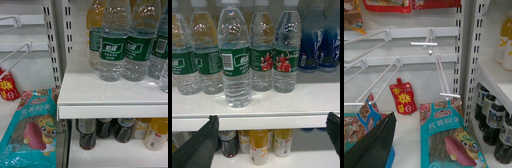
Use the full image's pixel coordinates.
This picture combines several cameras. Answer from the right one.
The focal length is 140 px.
The red pouch at (402, 100) measures 92mm across.
